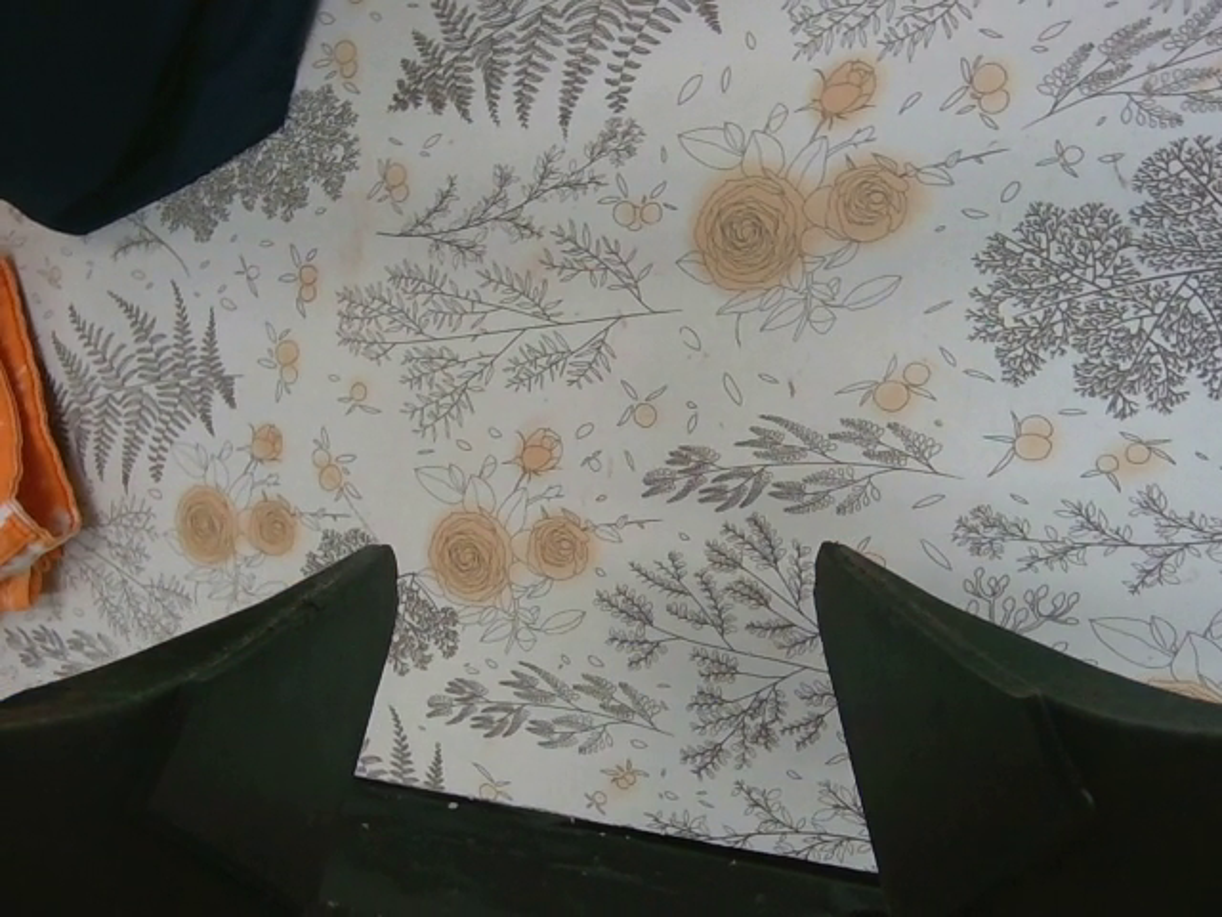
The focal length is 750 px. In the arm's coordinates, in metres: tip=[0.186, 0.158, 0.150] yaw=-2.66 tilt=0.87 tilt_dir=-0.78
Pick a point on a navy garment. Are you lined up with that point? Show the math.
Navy garment: pixel (128, 96)
Where the gripper would land, going straight down: (737, 497)
Error right in the image ~ -0.254 m
Error up in the image ~ 0.169 m
Image right, in the arm's axes = (cos(yaw), sin(yaw)) = (cos(-2.66), sin(-2.66)) = (-0.886, -0.463)
Image up, in the arm's axes = (-sin(yaw), cos(yaw)) = (0.463, -0.886)
Move = error right * image right + error up * image up = -0.254 * (-0.886, -0.463) + 0.169 * (0.463, -0.886) = (0.303, -0.032) m
New position = tip + move = (0.186, 0.158) + (0.303, -0.032) = (0.489, 0.126) m
Distance to move = sqrt(0.303**2 + (-0.032)**2) = 0.305 m
Lined up (within 0.02 m)? 0.305 >= 0.02, so no
